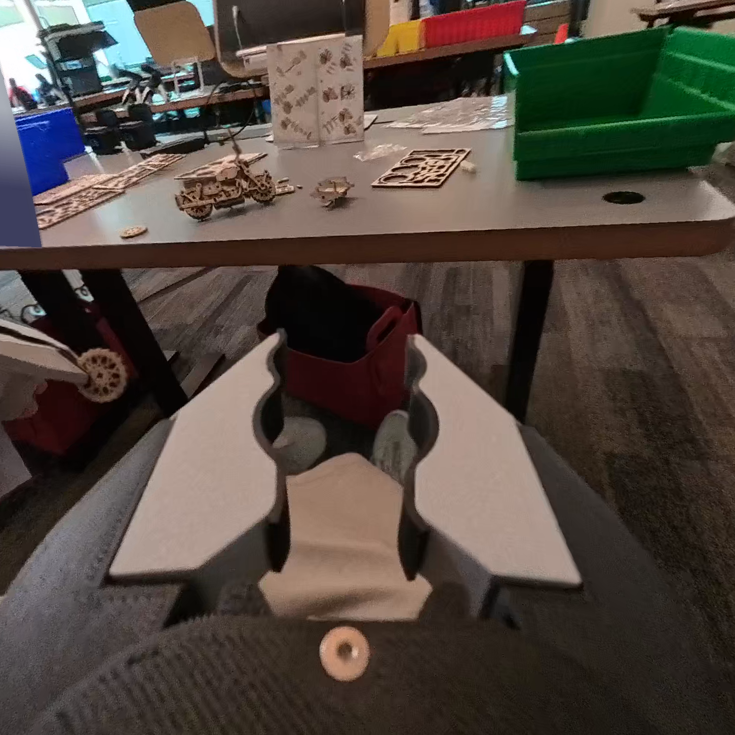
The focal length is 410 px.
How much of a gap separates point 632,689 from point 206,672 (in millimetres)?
52

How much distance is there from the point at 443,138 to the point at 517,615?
767 millimetres

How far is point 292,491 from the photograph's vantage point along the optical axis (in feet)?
1.259

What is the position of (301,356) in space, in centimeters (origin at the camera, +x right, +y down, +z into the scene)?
(-18.0, -2.9, 108.4)

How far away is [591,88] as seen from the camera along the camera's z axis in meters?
0.634

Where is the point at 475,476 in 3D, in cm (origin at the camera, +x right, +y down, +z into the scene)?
(2.1, 2.1, 8.0)

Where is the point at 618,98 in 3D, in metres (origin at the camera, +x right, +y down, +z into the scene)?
(0.374, -0.402, 0.636)

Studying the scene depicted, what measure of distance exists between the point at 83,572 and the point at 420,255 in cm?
40.2

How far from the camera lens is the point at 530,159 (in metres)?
0.457

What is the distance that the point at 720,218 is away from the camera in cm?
35.4

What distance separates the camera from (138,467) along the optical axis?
78 millimetres

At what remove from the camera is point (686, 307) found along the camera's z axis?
58.01 inches

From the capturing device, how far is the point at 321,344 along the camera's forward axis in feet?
3.931

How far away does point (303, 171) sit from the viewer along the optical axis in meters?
0.647

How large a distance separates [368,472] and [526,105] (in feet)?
2.075

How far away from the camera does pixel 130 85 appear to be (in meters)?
2.187

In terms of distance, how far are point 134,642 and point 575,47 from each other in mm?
814

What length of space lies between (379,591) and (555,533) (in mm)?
259
